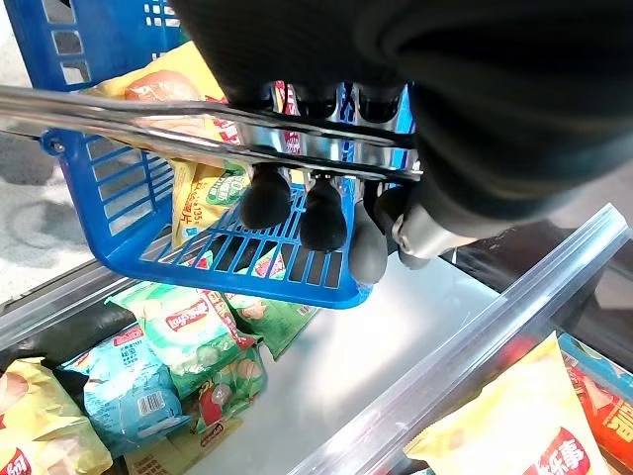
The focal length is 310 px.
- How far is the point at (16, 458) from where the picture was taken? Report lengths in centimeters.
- 40.9 centimeters.
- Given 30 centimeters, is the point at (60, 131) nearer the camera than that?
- Yes.
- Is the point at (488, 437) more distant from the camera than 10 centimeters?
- Yes.
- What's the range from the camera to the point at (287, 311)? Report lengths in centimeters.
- 64.8 centimeters.
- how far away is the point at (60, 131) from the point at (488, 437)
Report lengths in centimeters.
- 40.4 centimeters.
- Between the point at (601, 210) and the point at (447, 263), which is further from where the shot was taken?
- The point at (447, 263).
